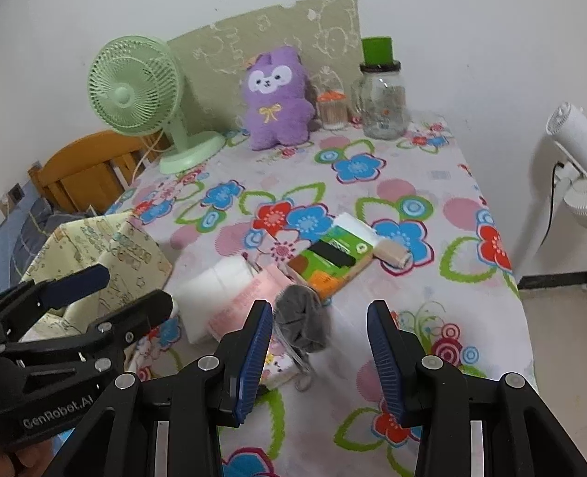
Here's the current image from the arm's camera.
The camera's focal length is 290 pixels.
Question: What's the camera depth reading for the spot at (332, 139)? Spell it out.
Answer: fifty-two centimetres

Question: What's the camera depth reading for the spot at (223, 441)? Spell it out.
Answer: nineteen centimetres

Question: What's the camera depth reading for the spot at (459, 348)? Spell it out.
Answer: twenty centimetres

